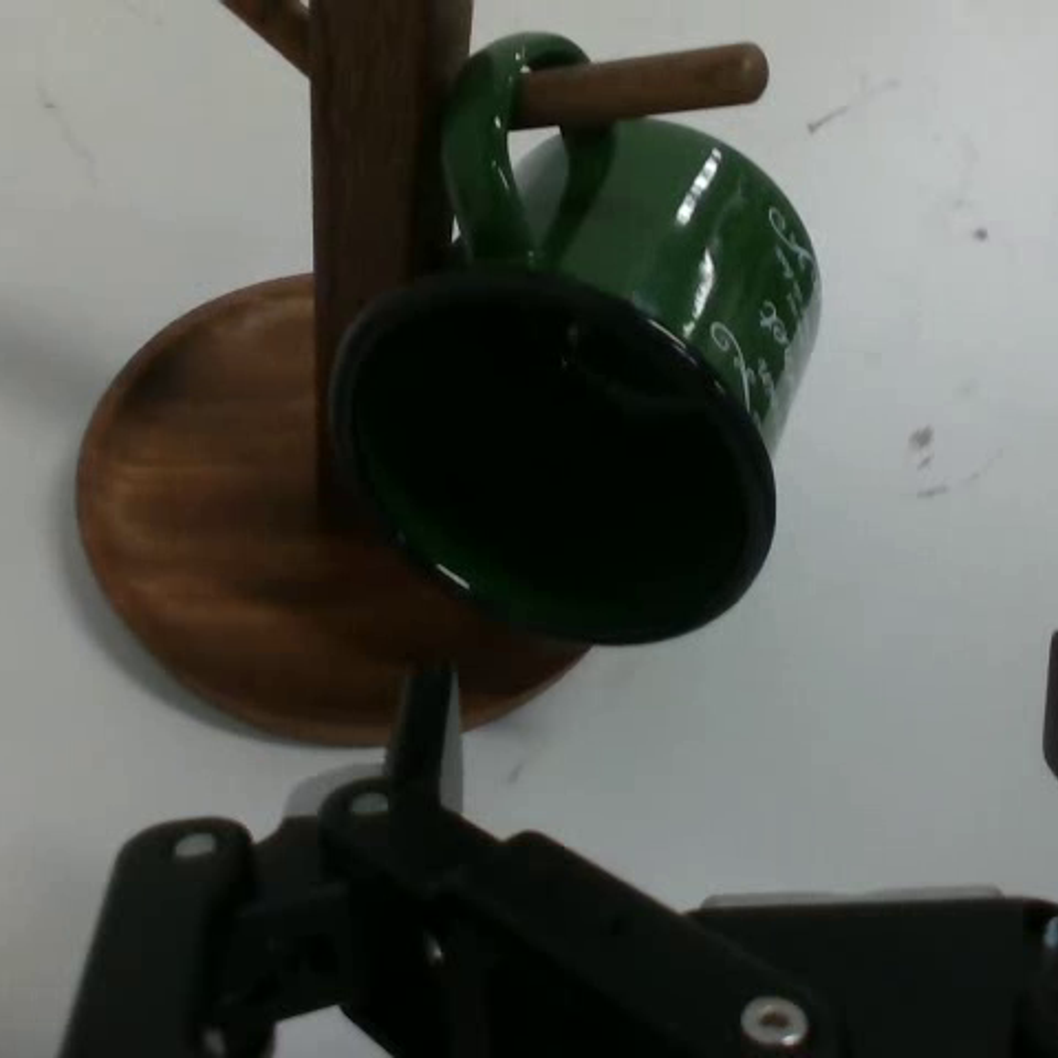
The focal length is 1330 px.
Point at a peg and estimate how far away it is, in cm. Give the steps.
Position in the image: (640, 82)
Opposite edges: (518, 105), (767, 71)
Apparent size = √((767 − 518)² + (105 − 71)²) = 251 px
True size ≈ 4.4 cm
Distance = focal length × true size / apparent size = 1330 × 4.4 / 251 = 23.3 cm
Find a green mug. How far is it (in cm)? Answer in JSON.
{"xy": [574, 439], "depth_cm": 31.3}
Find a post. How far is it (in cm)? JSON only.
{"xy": [386, 175], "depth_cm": 23.5}
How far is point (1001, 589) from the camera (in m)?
0.386
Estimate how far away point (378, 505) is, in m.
0.282
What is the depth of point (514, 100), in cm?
22.9
